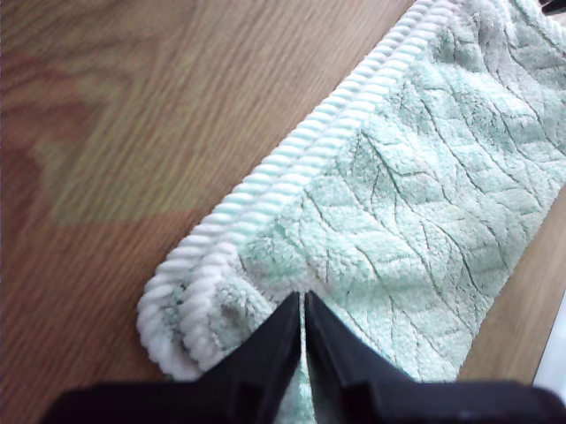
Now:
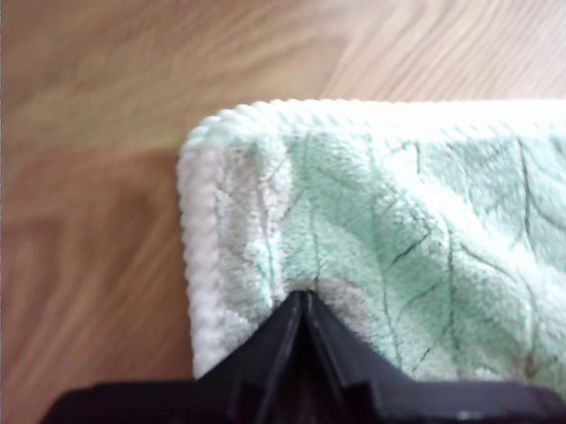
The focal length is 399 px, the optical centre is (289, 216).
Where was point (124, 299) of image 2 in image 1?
[28, 251]
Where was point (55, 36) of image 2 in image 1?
out of view
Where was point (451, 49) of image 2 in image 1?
out of view
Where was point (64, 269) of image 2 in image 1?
out of view
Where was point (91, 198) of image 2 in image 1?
out of view
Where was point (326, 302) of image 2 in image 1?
moved
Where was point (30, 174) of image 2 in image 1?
out of view
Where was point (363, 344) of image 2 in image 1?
on the gripper
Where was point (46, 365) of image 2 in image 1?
out of view
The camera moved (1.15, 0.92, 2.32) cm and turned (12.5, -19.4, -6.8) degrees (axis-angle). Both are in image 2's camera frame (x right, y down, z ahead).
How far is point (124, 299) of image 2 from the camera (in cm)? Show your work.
Match in image 1: (28, 251)
Lens distortion: small
Without the rotation = (28, 251) rotated by (-12.5, 19.4, 6.8) degrees = (179, 310)
Disparity in x = 179 - 124 = 55 px
Pixels from centre = 179 - 289 = -110 px
Depth = (focal length × move right - pixels from centre × move ahead) / disparity = (399 × 1.15 - (-110) × 2.32) / 55 = (458.85 - (-255.2)) / 55 = 714.05 / 55 = 13.0 cm
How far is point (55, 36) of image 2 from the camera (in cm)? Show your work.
Match in image 1: out of view, so can't triangulate
Depth by eye ≈ 14.7 cm
